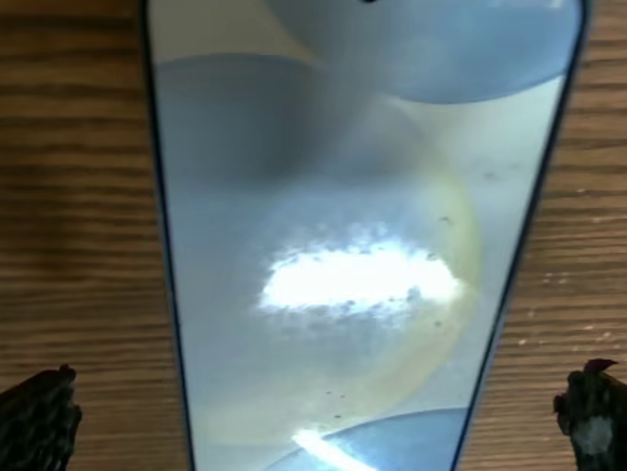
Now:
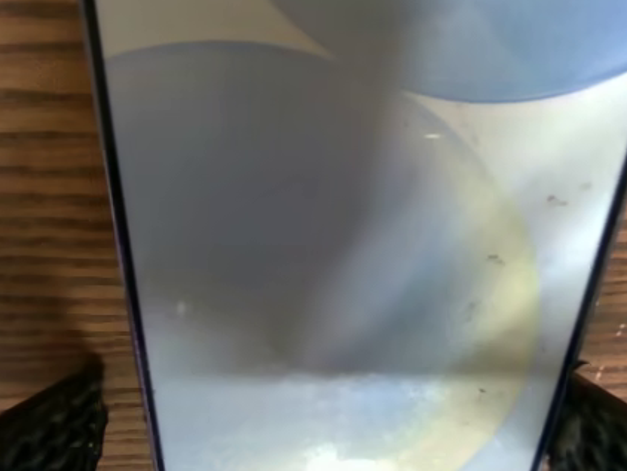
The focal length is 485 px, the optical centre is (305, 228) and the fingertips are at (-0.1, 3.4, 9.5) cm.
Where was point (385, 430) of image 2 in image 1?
[363, 355]
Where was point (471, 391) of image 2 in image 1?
[430, 324]
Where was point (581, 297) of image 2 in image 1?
[512, 252]
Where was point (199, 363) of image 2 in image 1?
[221, 301]
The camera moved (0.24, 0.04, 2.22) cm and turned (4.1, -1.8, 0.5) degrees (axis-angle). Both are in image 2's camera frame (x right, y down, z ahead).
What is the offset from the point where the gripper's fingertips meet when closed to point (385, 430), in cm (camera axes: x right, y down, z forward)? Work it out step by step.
Same point in image 1: (363, 355)
Lens distortion: small
Without the rotation = (363, 355) rotated by (-4.1, 1.8, -0.5) degrees = (381, 393)
Parallax in y = 393 - 430 = -37 px
Pixels from centre = 393 - 228 = 165 px
Depth = (focal length * move down - pixels from centre * move ahead) / parallax = (485 * 0.04 - 165 * 2.22) / (-37) = (19.4 - 366.3) / (-37) = -346.9 / (-37) = 9.4 cm
Right of the camera = (x - centre x) * depth / focal length = (385 - 305) * 9.4 / 485 = 1.6 cm
Down from the camera = (y - centre y) * depth / focal length = (430 - 228) * 9.4 / 485 = 3.9 cm
Offset = (right, down, depth) - fingertips = (1.6, 3.9, 9.4) - (-0.1, 3.4, 9.5) = (1.7, 0.5, -0.1) cm
Would the fingertips close on that exact spot? yes
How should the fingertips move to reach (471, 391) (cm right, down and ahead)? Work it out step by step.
Same point in image 1: (430, 324)
Lens distortion: small
Without the rotation = (430, 324) rotated by (-4.1, 1.8, -0.5) degrees = (450, 360)
Parallax in y = 360 - 391 = -31 px
Pixels from centre = 360 - 228 = 132 px
Depth = (focal length * move down - pixels from centre * move ahead) / parallax = (485 * 0.04 - 132 * 2.22) / (-31) = (19.4 - 293.04) / (-31) = -273.64 / (-31) = 8.8 cm
Right of the camera = (x - centre x) * depth / focal length = (471 - 305) * 8.8 / 485 = 3.0 cm
Down from the camera = (y - centre y) * depth / focal length = (391 - 228) * 8.8 / 485 = 3.0 cm
Offset = (right, down, depth) - fingertips = (3.0, 3.0, 8.8) - (-0.1, 3.4, 9.5) = (3.1, -0.4, -0.7) cm
Would the fingertips close on that exact spot? maybe
